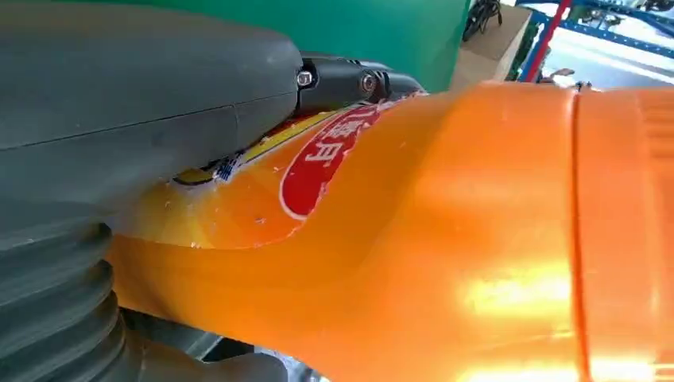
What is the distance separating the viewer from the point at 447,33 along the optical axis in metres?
0.750

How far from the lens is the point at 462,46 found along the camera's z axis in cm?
85.0

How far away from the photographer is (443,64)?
0.808 meters
